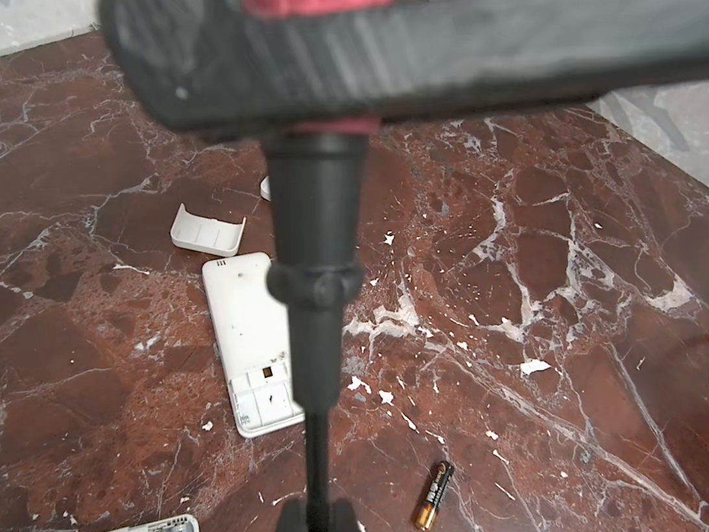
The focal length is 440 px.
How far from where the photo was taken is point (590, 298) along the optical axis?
0.428 metres

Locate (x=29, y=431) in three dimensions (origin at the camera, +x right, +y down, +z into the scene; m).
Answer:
(-0.201, 0.096, 0.253)

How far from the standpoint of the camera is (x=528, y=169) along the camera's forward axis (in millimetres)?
518

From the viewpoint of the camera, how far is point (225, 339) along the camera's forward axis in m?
0.299

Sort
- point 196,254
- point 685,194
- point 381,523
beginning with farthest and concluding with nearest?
point 685,194 → point 196,254 → point 381,523

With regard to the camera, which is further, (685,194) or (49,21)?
(685,194)

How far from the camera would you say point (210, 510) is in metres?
0.256

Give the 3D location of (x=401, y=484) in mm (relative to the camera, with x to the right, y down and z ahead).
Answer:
(30, 137, 291)

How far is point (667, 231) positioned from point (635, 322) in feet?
0.488

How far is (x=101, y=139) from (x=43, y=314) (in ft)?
0.573

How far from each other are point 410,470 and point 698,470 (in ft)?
0.773

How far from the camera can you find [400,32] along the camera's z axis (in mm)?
47

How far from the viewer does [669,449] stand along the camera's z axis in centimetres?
35.8

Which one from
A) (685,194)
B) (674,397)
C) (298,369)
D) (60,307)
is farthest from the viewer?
(685,194)

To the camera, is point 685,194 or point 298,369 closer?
point 298,369

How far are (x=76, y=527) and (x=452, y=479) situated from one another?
0.770ft

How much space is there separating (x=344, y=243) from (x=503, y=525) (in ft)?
0.982

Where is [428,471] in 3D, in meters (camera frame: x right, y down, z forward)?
(0.049, 0.132, 0.301)

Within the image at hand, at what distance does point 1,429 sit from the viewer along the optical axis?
0.820 ft

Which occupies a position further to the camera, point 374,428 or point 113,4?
point 374,428

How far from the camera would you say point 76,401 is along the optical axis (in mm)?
269

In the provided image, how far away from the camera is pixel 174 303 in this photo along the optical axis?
32.2cm
